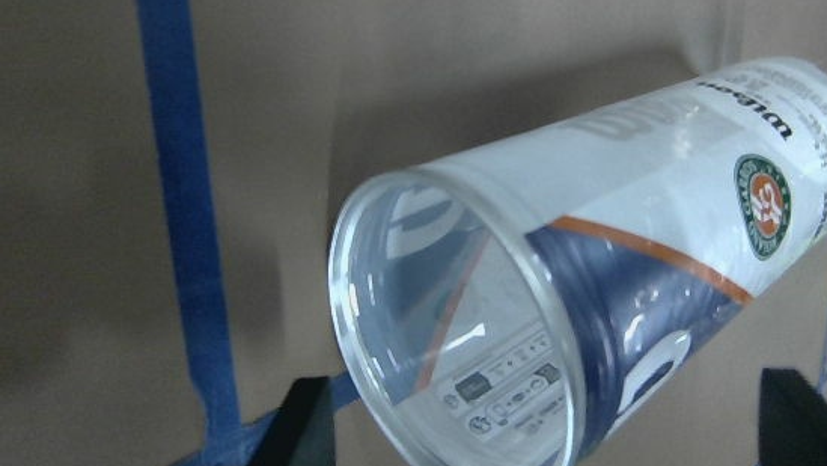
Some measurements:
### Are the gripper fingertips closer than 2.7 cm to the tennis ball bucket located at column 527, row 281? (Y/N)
N.

